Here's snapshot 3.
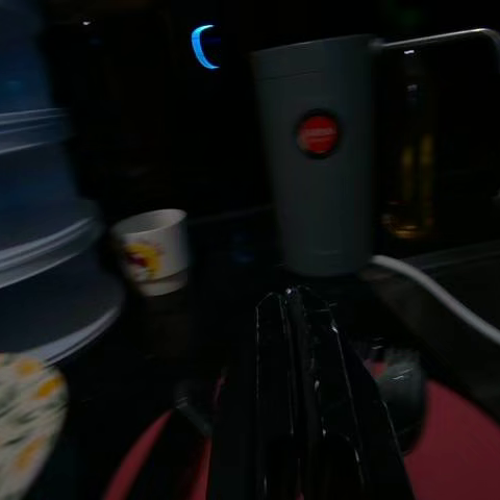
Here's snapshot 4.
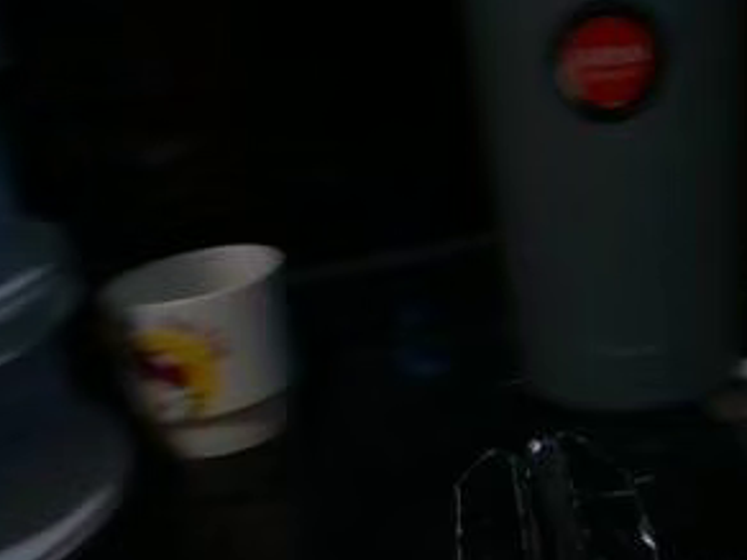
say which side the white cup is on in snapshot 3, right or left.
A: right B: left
B
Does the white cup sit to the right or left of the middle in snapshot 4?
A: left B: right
A
